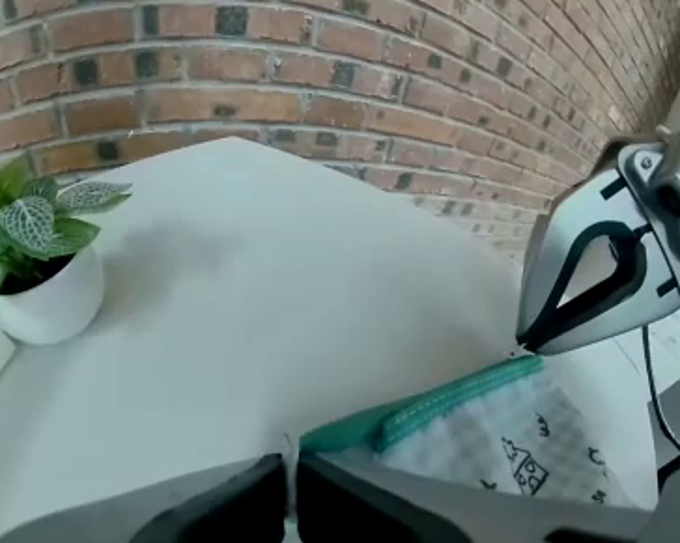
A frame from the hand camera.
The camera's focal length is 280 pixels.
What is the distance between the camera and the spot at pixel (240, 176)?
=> 296 millimeters.
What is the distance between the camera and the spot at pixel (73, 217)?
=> 85 millimeters.
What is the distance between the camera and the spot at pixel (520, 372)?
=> 152 millimeters.
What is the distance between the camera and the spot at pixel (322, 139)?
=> 491 millimeters.
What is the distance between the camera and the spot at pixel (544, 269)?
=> 159 millimeters.
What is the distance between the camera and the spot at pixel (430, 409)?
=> 116 millimeters.
